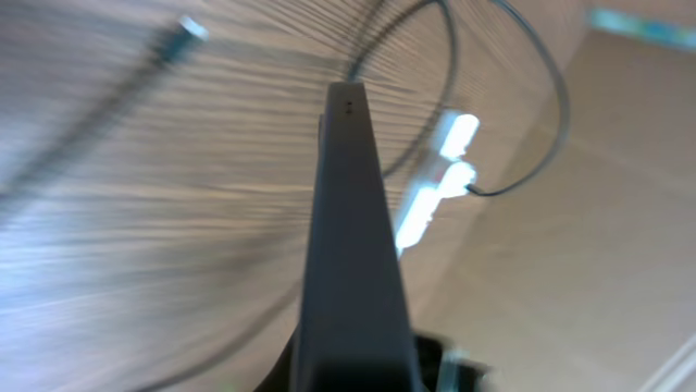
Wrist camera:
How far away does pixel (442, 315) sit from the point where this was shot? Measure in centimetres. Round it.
91 centimetres

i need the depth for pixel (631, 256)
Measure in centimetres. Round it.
66 centimetres

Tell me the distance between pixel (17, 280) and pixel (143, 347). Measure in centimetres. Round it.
13 centimetres

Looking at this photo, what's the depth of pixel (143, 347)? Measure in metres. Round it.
0.30 metres

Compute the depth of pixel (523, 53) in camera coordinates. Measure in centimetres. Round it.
54 centimetres

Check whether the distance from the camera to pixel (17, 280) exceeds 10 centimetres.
Yep

